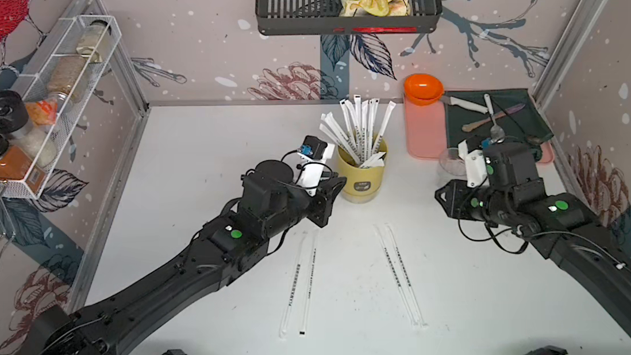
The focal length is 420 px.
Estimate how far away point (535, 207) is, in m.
0.56
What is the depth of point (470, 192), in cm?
69.9
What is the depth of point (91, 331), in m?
0.43
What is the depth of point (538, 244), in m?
0.56
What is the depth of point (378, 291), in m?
0.88
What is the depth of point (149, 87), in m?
1.23
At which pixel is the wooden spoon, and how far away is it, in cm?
(466, 129), 115.2 cm
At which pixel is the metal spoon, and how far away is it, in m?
(497, 134), 1.146 m
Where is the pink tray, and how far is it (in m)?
(426, 126), 1.164 m
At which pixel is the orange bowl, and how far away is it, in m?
(419, 89), 1.214 m
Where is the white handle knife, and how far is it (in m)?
(453, 100), 1.217 m
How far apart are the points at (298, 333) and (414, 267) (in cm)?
28.0
